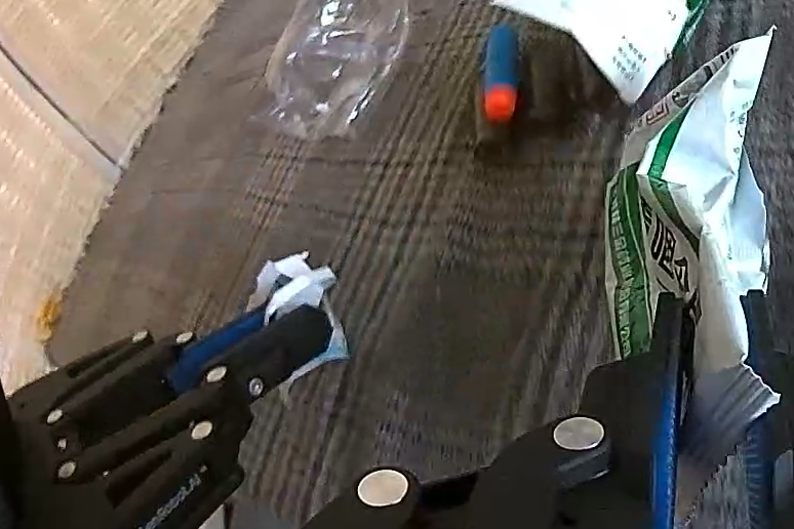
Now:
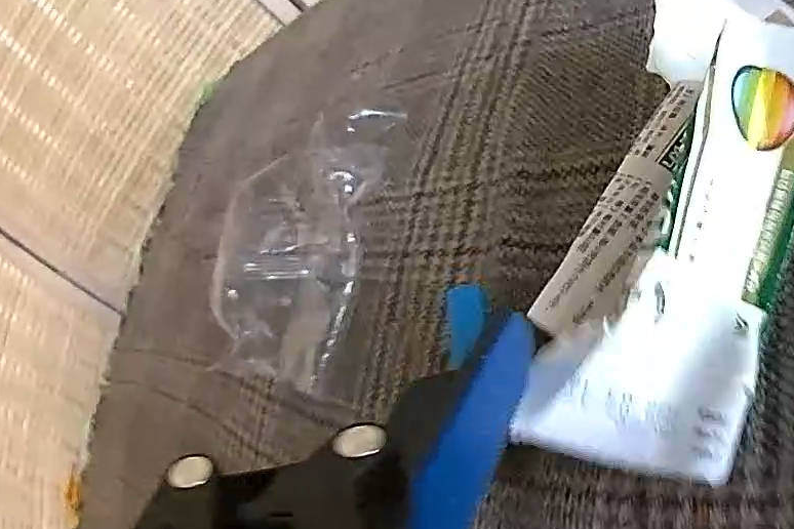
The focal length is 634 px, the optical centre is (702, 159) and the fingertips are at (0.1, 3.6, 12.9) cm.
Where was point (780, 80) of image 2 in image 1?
out of view
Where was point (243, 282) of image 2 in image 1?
[301, 52]
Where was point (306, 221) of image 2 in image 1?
[366, 15]
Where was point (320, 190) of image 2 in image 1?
out of view
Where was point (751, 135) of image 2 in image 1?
out of view
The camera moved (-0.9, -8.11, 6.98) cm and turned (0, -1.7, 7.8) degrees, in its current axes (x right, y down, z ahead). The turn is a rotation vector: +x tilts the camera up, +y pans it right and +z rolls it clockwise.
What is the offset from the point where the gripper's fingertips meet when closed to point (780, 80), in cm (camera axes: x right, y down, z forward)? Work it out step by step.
Same point in image 1: out of view, so can't triangulate
Estimated depth ≈ 15.9 cm
Right of the camera = (x − centre x) × depth ÷ focal length = (780 − 702) × 15.9 ÷ 634 = 2.0 cm
Down from the camera = (y − centre y) × depth ÷ focal length = (80 − 159) × 15.9 ÷ 634 = -2.0 cm
Offset = (right, down, depth) − fingertips = (2.0, -2.0, 15.9) − (0.1, 3.6, 12.9) = (1.9, -5.6, 3.0) cm
Between the fingers? no
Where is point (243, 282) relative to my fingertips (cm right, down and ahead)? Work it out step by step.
Same point in image 1: (301, 52)
Lens distortion: too large to triangulate
Estimated depth ≈ 21.5 cm
Right of the camera ≈ -19.6 cm
Down from the camera ≈ 5.3 cm
Offset = (right, down, depth) − fingertips = (-19.6, 5.3, 21.5) − (0.1, 3.6, 12.9) = (-19.7, 1.7, 8.6) cm
Between the fingers? no
